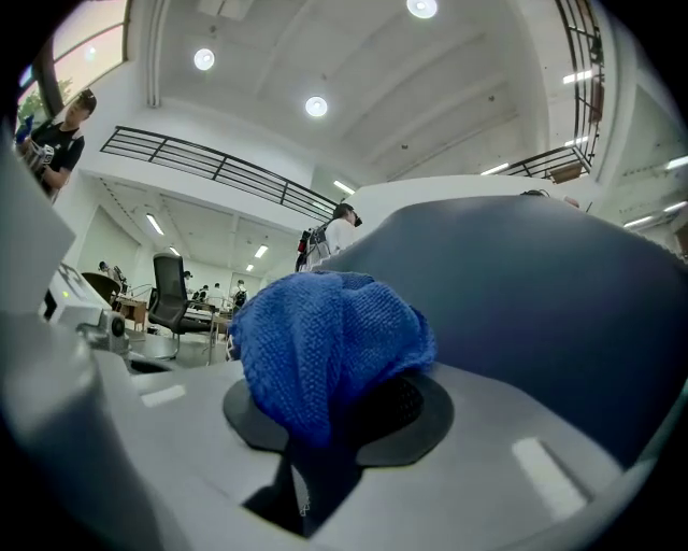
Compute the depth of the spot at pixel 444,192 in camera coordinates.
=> about 2.03 m
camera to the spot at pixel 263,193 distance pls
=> about 3.35 m
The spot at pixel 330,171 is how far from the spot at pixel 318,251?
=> about 5.05 m
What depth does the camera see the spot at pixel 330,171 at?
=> about 4.92 m
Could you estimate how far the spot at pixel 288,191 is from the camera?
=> about 3.72 m
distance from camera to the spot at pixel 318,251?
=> about 1.00 m
